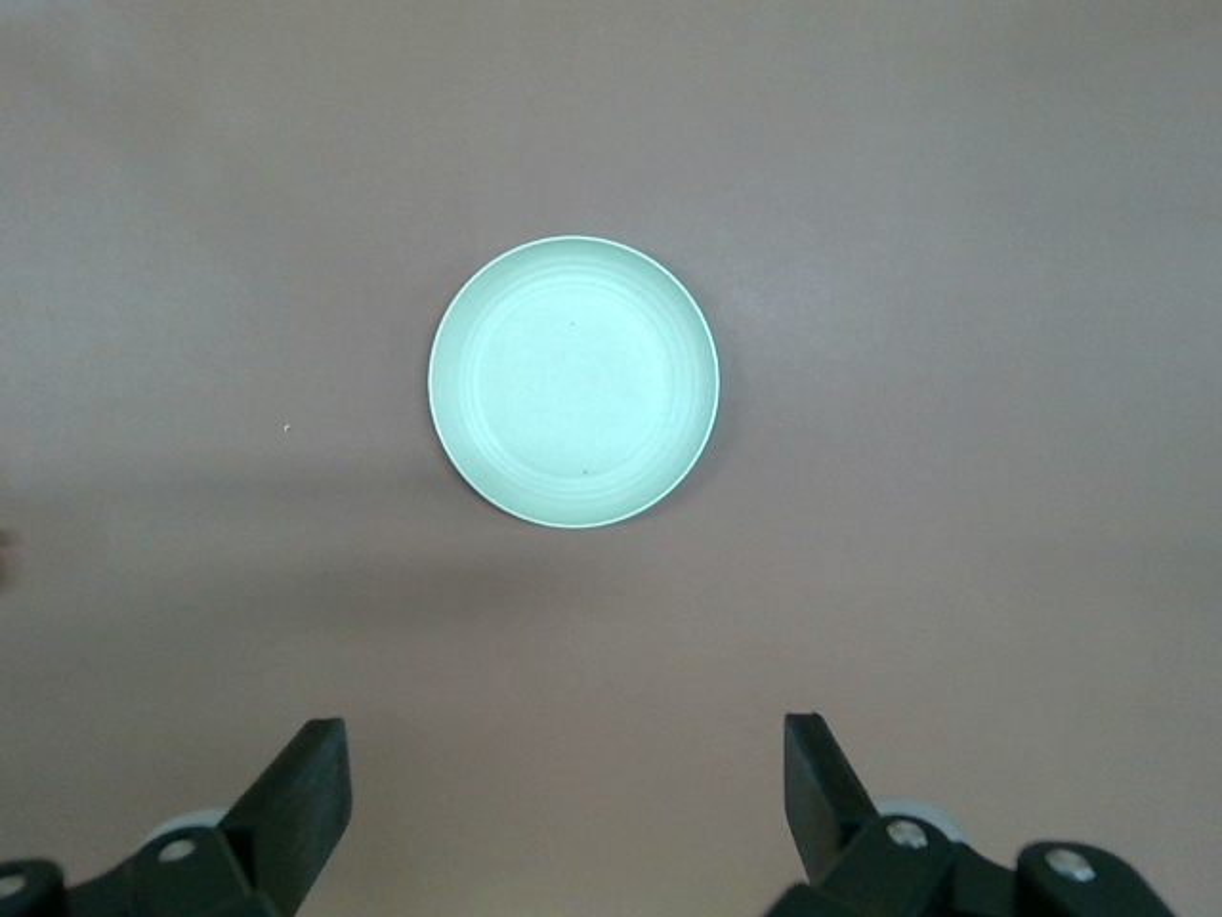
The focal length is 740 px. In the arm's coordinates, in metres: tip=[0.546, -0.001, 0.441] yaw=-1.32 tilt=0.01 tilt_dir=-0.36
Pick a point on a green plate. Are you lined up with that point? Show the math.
Green plate: at (573, 383)
Spot straight below the gripper: (592, 479)
Offset right in the picture ≈ -0.014 m
Offset up in the picture ≈ 0.077 m
Picture right, in the arm's axes = (cos(yaw), sin(yaw)) = (cos(-1.32), sin(-1.32)) = (0.248, -0.969)
Picture up, in the arm's axes = (-sin(yaw), cos(yaw)) = (0.969, 0.248)
Move = offset right * picture right + offset up * picture up = -0.014 * (0.248, -0.969) + 0.077 * (0.969, 0.248) = (0.071, 0.033) m
Goal = tip + move = (0.546, -0.001) + (0.071, 0.033) = (0.617, 0.032) m
Distance to move = sqrt(0.071^2 + 0.033^2) = 0.078 m
Lined up (within 0.02 m)? 0.078 >= 0.02, so no
